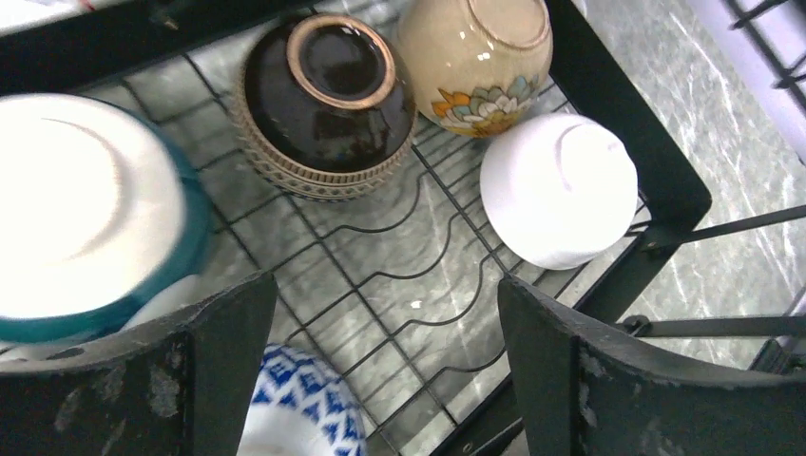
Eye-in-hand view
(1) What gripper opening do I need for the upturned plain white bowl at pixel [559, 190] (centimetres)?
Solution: The upturned plain white bowl at pixel [559, 190]: about 10.0cm.
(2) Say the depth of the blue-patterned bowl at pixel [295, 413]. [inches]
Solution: Depth: 6.8in.
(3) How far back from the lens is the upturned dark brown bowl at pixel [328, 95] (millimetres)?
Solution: Close to 198mm.
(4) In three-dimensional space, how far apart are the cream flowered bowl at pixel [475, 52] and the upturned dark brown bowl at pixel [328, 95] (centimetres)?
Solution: 10.1cm
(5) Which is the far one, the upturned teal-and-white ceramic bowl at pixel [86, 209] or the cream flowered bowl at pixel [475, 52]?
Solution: The more distant is the cream flowered bowl.
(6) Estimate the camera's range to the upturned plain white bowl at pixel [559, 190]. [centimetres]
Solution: Looks like 24.6cm.
